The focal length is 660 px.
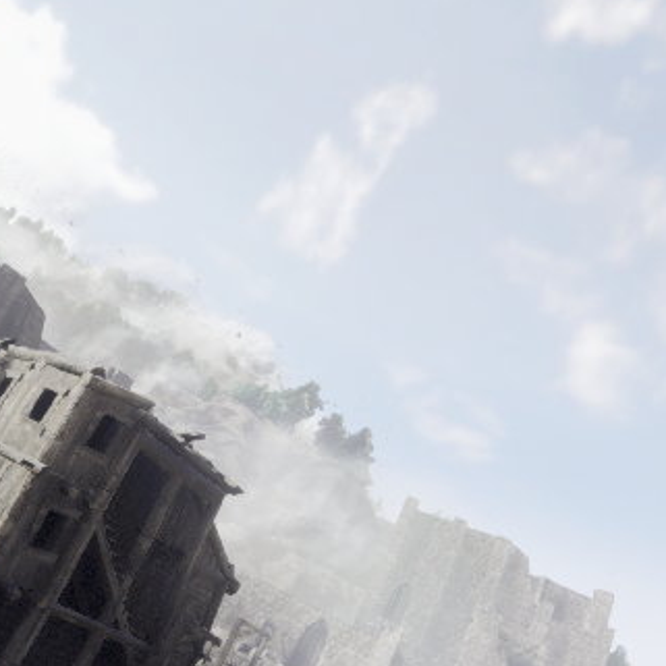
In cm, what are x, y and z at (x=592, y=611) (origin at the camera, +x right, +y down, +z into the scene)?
(2424, 2696, 6617)

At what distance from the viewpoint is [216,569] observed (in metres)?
24.8

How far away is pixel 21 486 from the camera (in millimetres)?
15180

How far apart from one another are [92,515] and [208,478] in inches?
213

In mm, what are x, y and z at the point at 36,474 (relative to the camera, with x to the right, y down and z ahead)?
(-7289, 3497, 15179)

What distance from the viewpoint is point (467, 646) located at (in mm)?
52827

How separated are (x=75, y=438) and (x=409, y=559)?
2162 inches

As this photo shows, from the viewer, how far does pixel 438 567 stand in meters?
64.7

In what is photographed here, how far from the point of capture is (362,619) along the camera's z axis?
6276 centimetres

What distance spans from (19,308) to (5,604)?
1642cm

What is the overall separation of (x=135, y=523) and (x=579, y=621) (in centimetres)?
6261

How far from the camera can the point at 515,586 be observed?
63577 mm

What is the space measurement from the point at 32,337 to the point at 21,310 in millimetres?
1374

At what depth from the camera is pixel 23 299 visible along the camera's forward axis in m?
29.9

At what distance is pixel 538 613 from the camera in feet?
203

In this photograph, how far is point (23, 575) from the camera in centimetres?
1532

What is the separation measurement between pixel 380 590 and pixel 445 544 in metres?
7.68

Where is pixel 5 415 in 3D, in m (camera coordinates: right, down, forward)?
(-9.13, 2.35, 17.20)
